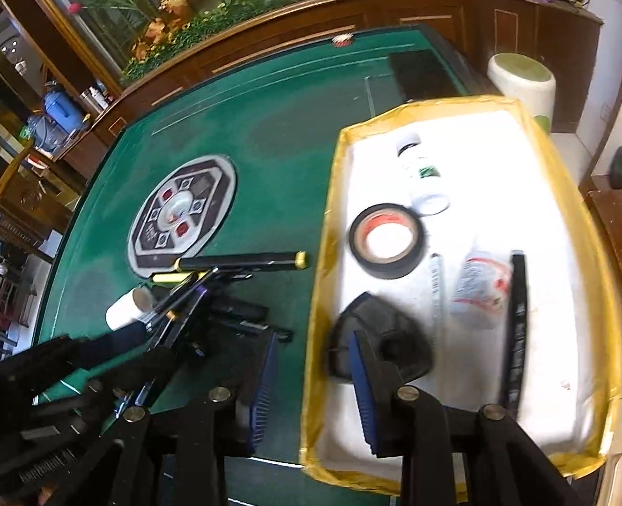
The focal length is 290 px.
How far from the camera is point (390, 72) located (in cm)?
35.5

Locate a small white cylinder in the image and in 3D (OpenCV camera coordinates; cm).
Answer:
(128, 309), at (-18.8, 5.7, 25.0)

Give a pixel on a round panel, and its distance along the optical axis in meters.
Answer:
(183,215), 0.338 meters

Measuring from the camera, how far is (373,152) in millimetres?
259

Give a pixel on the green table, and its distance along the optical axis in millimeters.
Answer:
(231,135), 395 millimeters

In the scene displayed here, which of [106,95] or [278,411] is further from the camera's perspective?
[106,95]

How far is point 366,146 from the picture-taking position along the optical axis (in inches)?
10.38

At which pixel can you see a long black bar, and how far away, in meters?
(517, 332), 0.140 meters

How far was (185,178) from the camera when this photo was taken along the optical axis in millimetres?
378

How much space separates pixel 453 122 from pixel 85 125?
5.964 feet

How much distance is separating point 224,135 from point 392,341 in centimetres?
37.9

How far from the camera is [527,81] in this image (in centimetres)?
62.1

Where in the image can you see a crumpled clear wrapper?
[479,290]

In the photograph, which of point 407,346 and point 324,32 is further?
point 324,32

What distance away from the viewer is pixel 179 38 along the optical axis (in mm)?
953

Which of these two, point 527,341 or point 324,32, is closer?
point 527,341

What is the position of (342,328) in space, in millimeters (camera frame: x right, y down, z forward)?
(21, 49, 183)

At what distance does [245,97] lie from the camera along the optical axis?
0.45m

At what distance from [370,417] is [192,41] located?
1475 mm

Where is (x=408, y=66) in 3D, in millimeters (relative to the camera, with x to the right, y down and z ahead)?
(140, -273, 338)

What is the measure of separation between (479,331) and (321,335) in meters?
0.11

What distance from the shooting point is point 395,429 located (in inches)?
2.59
